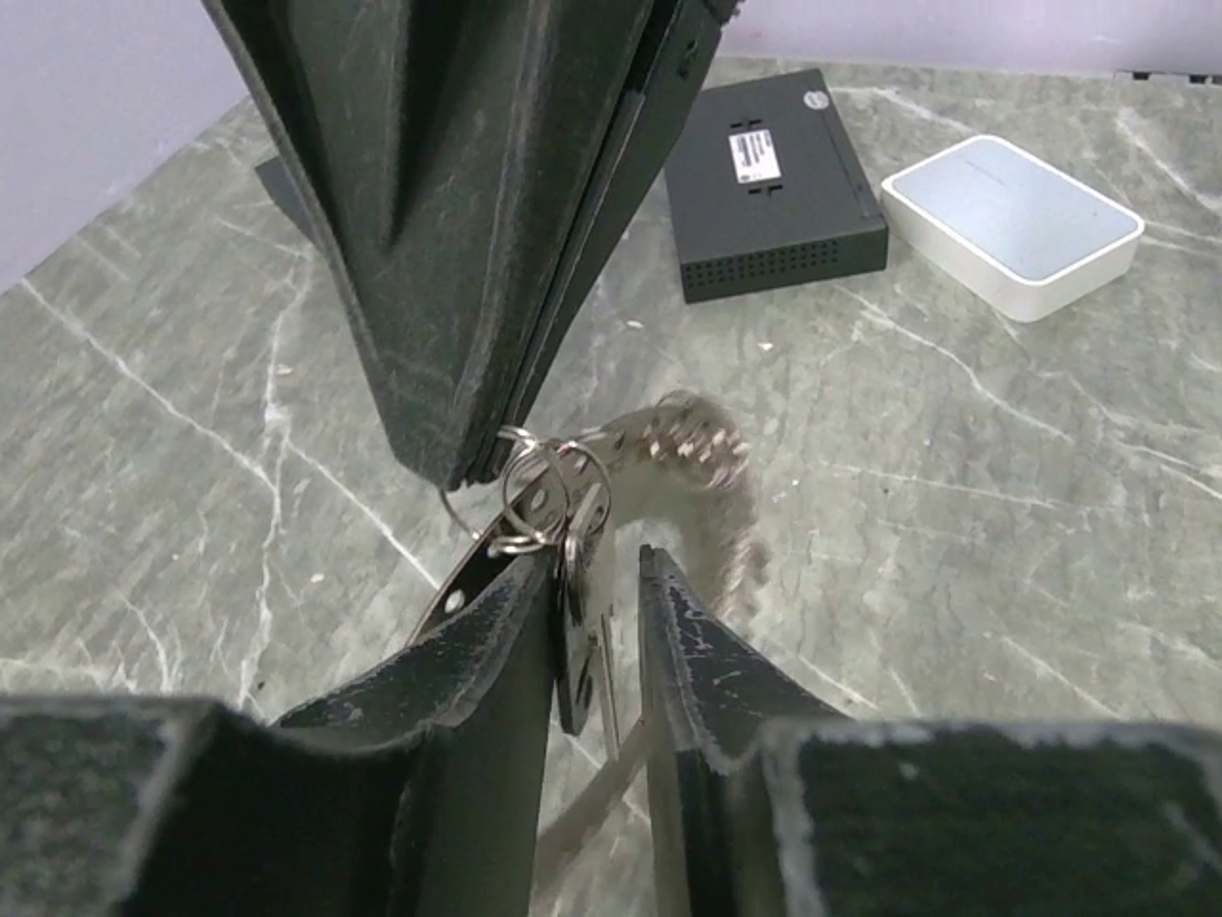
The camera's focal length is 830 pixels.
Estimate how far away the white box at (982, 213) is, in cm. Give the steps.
Actual span: about 10.9 cm
Edge pixels: (905, 169), (1104, 284)
Span in pixels = sqrt((1104 - 905)^2 + (284 - 169)^2) = 230 px
Depth = focal length * actual span / span in pixels = 830 * 10.9 / 230 = 39.3 cm
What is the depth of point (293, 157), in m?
0.121
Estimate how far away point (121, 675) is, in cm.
33.5
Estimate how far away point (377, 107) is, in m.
0.115
